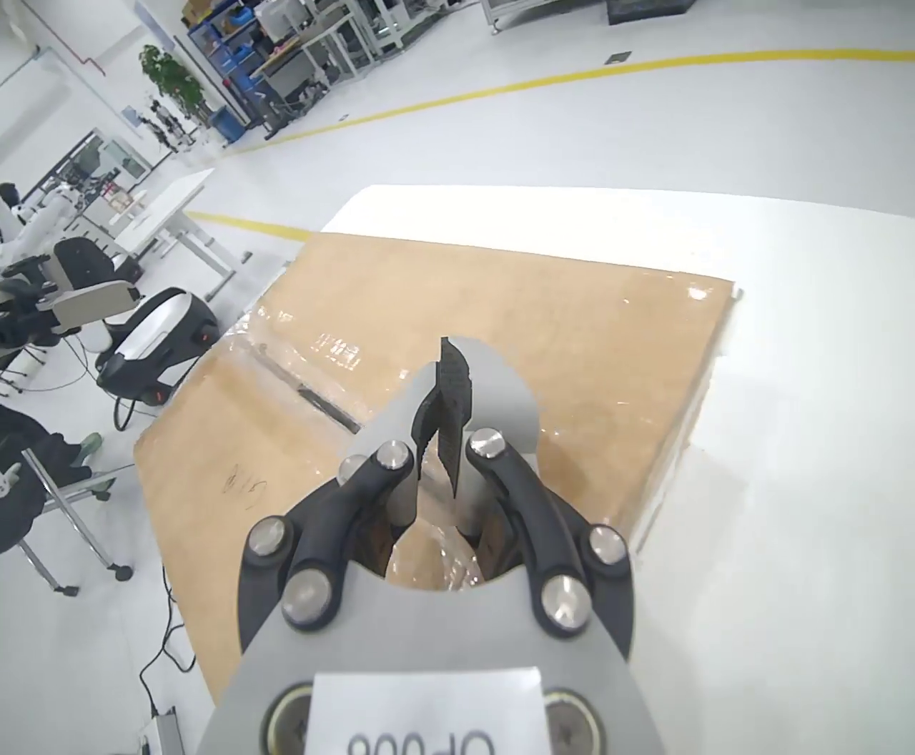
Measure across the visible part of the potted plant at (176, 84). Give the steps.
Physical size ≈ 118.1 cm
Endpoints: (142, 50), (208, 116)
Size in the image = √((208 - 142)² + (116 - 50)²) = 93 px
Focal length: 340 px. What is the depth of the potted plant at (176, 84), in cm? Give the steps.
Depth = focal length · physical size / size in the image = 340 · 118.1 / 93 = 431.8 cm
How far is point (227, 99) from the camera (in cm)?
463.0
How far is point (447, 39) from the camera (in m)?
3.203
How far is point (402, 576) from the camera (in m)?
0.131
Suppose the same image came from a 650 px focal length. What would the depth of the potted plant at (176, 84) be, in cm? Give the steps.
Depth = focal length · physical size / size in the image = 650 · 118.1 / 93 = 825.4 cm
